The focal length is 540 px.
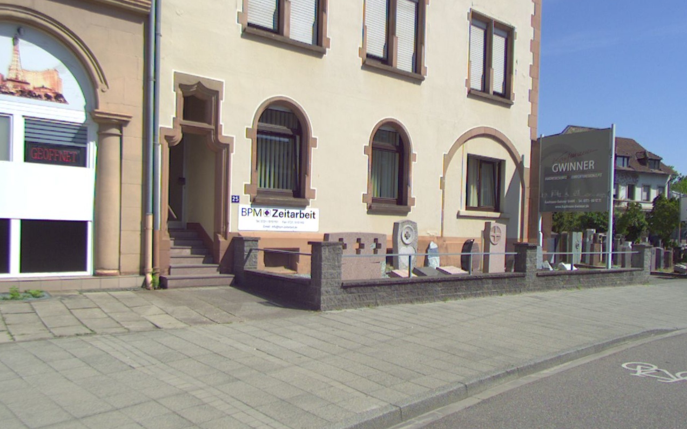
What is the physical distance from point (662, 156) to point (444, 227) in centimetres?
5568

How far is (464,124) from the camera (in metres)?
15.0

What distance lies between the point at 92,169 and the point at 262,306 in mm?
3713

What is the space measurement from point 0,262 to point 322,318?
5.23 m

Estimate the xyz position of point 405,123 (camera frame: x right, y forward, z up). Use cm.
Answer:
(156, 1358, 219)

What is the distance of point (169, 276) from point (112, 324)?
2.94 m

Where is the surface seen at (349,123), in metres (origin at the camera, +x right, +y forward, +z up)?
(0.13, 12.46, 2.01)

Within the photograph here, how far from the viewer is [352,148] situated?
523 inches

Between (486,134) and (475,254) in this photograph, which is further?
(486,134)

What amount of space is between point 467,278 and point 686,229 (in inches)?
713

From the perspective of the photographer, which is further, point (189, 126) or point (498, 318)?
point (189, 126)

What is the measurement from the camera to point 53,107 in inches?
346

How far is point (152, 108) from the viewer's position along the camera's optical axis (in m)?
9.87

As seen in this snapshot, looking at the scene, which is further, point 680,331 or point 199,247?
point 199,247

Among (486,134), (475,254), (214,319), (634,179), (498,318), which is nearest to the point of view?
(214,319)

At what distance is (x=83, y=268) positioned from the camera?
350 inches

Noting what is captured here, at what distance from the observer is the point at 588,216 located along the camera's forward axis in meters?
26.6

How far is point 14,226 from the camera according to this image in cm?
841

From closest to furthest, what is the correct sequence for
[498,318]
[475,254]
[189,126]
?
[498,318] < [189,126] < [475,254]

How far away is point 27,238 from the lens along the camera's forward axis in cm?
854

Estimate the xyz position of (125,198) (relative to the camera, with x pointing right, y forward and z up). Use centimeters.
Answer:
(-380, 923, 28)

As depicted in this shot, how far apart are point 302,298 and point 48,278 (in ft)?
13.7

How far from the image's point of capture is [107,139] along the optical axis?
9144mm
